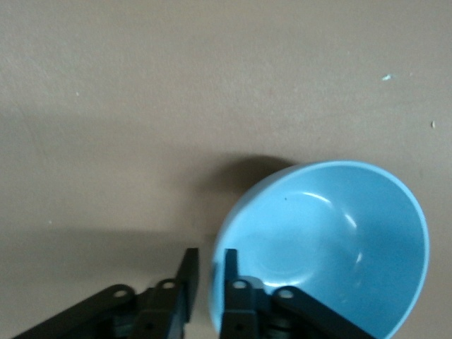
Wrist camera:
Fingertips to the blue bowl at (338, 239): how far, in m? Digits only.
0.091
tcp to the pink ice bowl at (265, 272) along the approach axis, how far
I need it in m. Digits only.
not in view
